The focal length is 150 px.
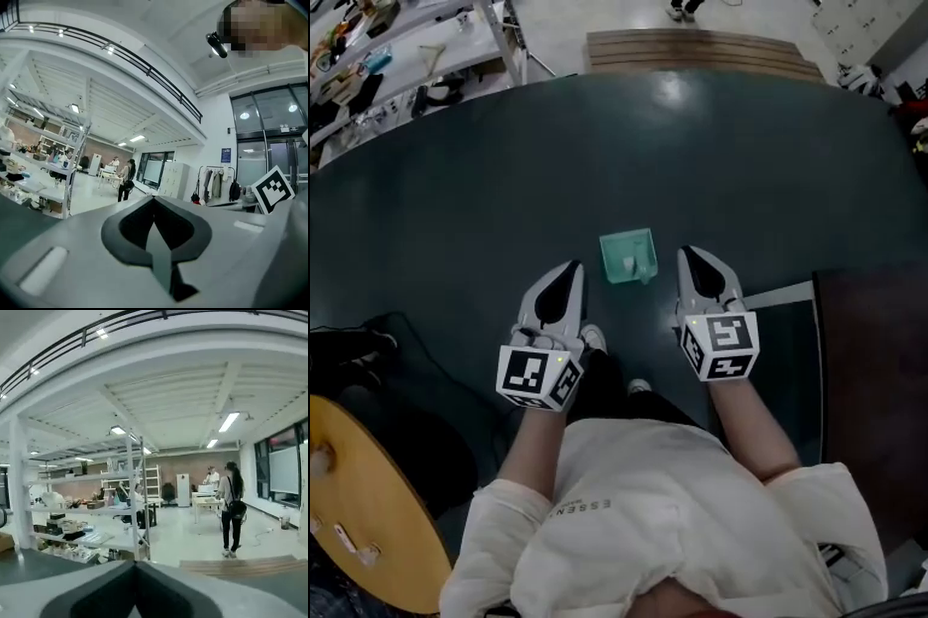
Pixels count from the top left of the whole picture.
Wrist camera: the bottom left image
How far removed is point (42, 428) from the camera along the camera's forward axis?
2.90 metres

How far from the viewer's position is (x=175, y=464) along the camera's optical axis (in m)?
5.88

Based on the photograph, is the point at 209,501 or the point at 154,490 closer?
the point at 209,501

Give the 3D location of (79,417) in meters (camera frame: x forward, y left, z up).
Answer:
(3.117, 1.640, 1.092)

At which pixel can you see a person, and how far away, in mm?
[231, 509], 2202 mm

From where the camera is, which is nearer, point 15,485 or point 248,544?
point 15,485

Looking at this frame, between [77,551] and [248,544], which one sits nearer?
[77,551]

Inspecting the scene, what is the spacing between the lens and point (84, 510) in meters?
1.67

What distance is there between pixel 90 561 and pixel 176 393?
3187mm

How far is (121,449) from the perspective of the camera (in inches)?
87.93

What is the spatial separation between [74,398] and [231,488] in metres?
3.09

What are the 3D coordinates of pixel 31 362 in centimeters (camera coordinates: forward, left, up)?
(219.9, 234.7, 213.9)

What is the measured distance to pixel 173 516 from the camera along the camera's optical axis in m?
5.08

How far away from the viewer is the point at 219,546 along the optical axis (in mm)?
2599

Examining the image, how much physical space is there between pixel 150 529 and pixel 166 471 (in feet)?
8.44

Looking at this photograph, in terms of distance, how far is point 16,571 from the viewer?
110.5 centimetres

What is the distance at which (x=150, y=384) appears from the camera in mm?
2442

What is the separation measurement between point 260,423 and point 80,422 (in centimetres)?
510.2
